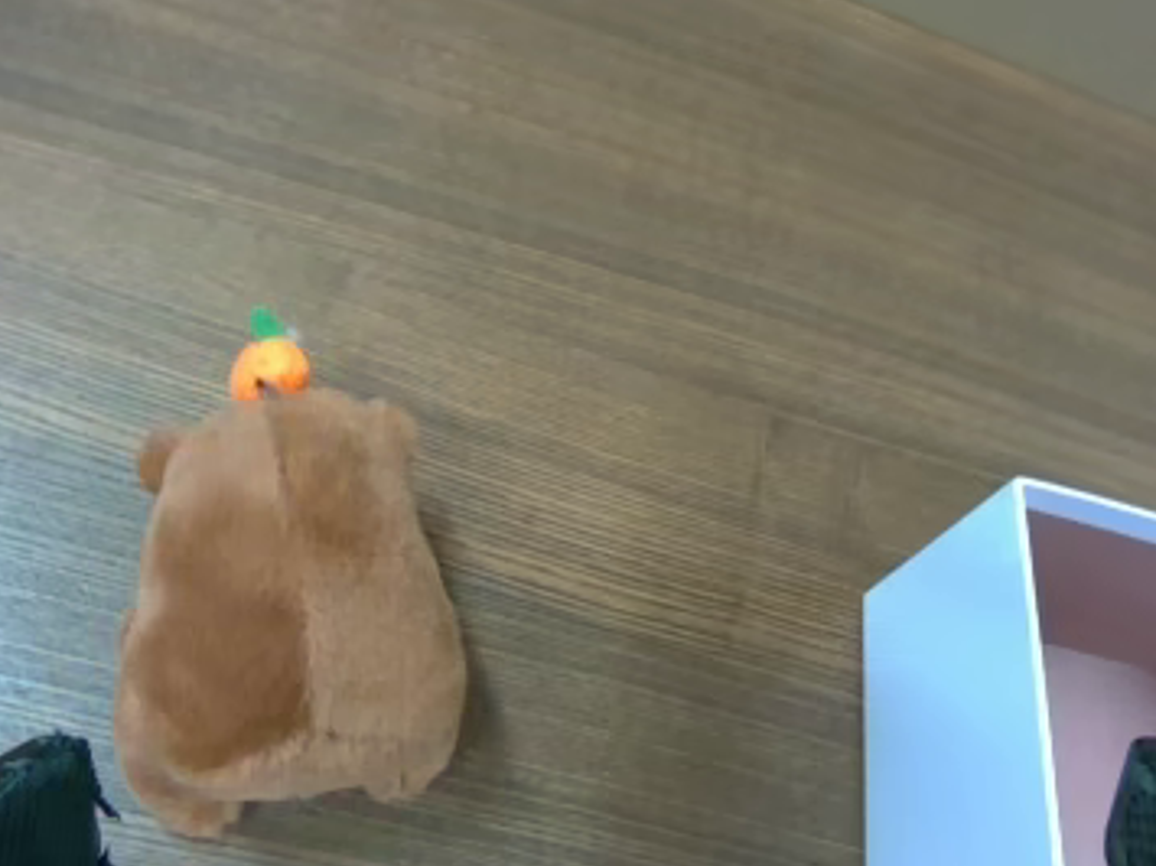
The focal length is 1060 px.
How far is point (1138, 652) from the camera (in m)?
0.377
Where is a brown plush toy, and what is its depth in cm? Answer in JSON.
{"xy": [288, 646], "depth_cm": 22.1}
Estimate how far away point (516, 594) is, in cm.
33.2
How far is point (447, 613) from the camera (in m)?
0.252
